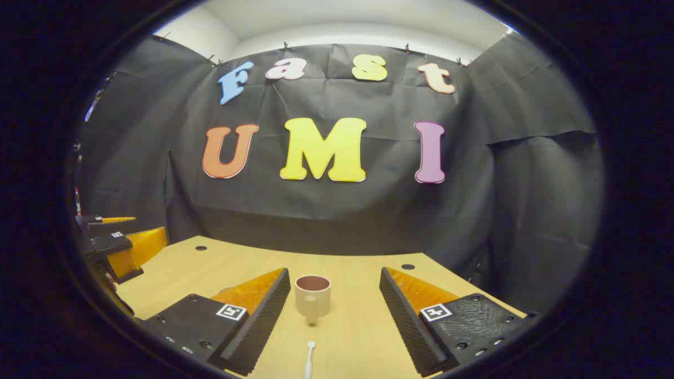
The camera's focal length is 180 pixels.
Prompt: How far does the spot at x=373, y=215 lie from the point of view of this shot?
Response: That's 70.2 centimetres.

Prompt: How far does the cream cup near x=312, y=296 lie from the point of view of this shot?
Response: That's 28.0 centimetres.

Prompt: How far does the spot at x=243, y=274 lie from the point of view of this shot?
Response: That's 45.3 centimetres.

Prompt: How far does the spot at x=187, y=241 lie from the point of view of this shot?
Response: That's 57.5 centimetres.

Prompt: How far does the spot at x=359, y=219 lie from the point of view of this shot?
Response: That's 70.2 centimetres.

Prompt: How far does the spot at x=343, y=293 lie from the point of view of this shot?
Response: That's 42.2 centimetres.

